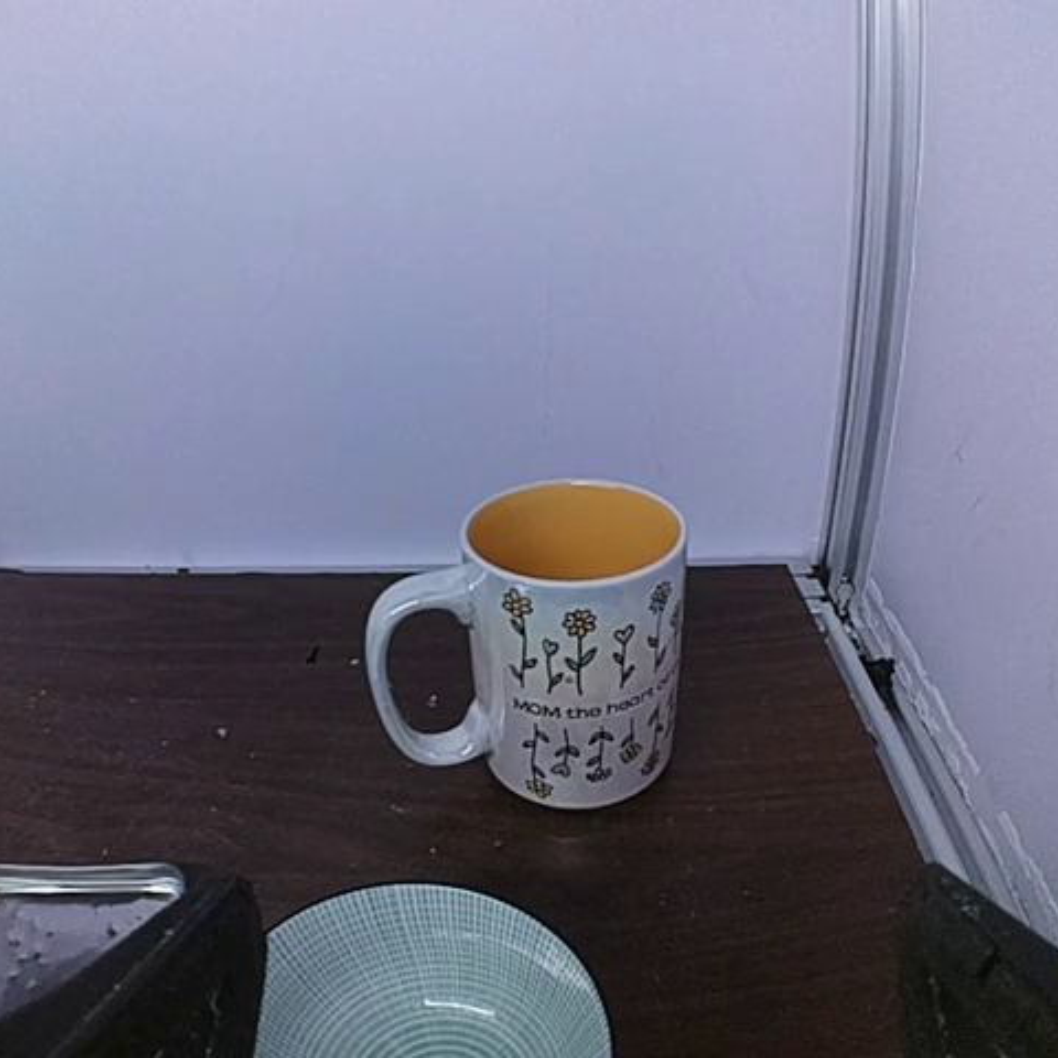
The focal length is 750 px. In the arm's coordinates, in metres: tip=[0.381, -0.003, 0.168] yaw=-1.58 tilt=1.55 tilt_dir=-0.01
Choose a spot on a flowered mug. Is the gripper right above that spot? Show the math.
Flowered mug: at (565, 589)
Going straight down, the gripper lands: below the picture
Offset right in the picture ≈ -0.002 m
Offset up in the picture ≈ 0.156 m
Picture right, in the arm's axes = (cos(yaw), sin(yaw)) = (cos(-1.58), sin(-1.58)) = (-0.009, -1.000)
Picture up, in the arm's axes = (-sin(yaw), cos(yaw)) = (1.000, -0.009)
Move = offset right * picture right + offset up * picture up = -0.002 * (-0.009, -1.000) + 0.156 * (1.000, -0.009) = (0.156, 0.001) m
New position = tip + move = (0.381, -0.003) + (0.156, 0.001) = (0.537, -0.002) m
Distance to move = sqrt(0.156^2 + 0.001^2) = 0.156 m
Lined up (within 0.02 m)? 0.156 >= 0.02, so no
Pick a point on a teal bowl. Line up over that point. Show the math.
Teal bowl: at (424, 970)
Going straight down, the gripper lands: below the picture
Offset right in the picture ≈ -0.049 m
Offset up in the picture ≈ 0.064 m
Picture right, in the arm's axes = (cos(yaw), sin(yaw)) = (cos(-1.58), sin(-1.58)) = (-0.009, -1.000)
Picture up, in the arm's axes = (-sin(yaw), cos(yaw)) = (1.000, -0.009)
Move = offset right * picture right + offset up * picture up = -0.049 * (-0.009, -1.000) + 0.064 * (1.000, -0.009) = (0.064, 0.048) m
New position = tip + move = (0.381, -0.003) + (0.064, 0.048) = (0.445, 0.045) m
Distance to move = sqrt(0.064^2 + 0.048^2) = 0.080 m
Lined up already (within 0.02 m)? 0.080 >= 0.02, so no
